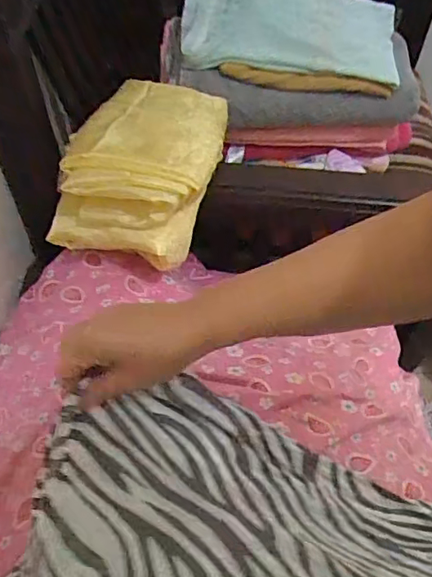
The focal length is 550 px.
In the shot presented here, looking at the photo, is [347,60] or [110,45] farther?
[110,45]

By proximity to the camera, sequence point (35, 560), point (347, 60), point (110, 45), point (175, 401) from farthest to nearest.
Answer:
point (110, 45)
point (347, 60)
point (175, 401)
point (35, 560)

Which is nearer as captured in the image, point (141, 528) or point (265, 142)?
point (141, 528)

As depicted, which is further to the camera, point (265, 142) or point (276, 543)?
point (265, 142)

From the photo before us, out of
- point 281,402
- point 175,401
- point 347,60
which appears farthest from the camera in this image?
point 347,60

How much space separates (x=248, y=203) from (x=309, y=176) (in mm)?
82

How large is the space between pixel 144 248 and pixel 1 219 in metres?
0.205

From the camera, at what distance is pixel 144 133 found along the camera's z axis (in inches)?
25.09

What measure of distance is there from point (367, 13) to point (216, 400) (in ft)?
2.004

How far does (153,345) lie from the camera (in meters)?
0.384

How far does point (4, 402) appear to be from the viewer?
1.937 feet

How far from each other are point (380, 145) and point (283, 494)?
0.570m

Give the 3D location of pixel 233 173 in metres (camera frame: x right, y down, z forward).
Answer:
(0.021, -0.137, 0.661)

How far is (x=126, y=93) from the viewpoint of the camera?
70.1 cm

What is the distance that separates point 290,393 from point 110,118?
37.0 centimetres

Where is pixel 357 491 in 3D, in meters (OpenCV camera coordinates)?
(0.122, 0.175, 0.465)

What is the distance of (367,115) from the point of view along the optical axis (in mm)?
778

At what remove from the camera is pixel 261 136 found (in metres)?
0.795

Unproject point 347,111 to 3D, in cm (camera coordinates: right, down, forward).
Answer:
(18.3, -24.6, 77.1)

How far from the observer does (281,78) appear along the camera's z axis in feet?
2.410

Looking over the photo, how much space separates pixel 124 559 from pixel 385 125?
0.669 metres

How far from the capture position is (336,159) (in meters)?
0.832

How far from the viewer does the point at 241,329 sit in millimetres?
376
